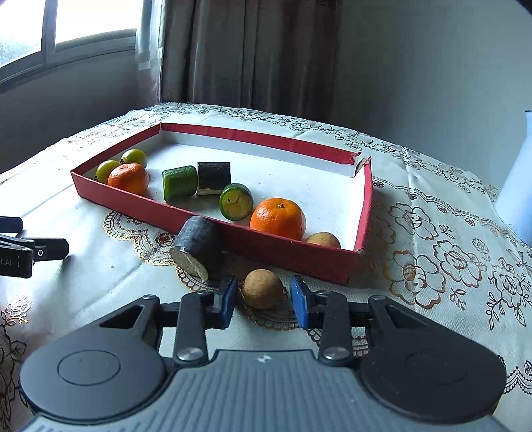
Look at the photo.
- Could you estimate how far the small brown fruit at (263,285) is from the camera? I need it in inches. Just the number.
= 5.8
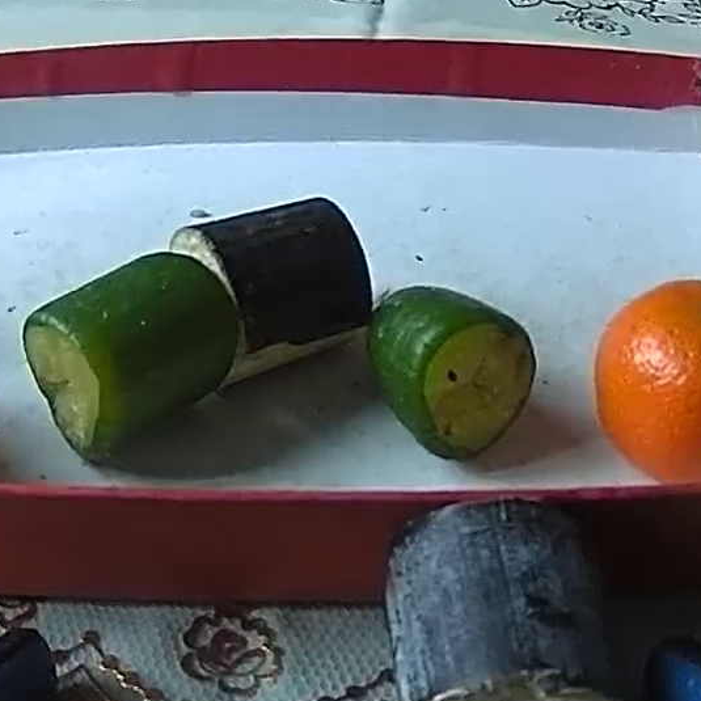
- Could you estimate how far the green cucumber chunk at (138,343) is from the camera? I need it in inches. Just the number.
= 7.0
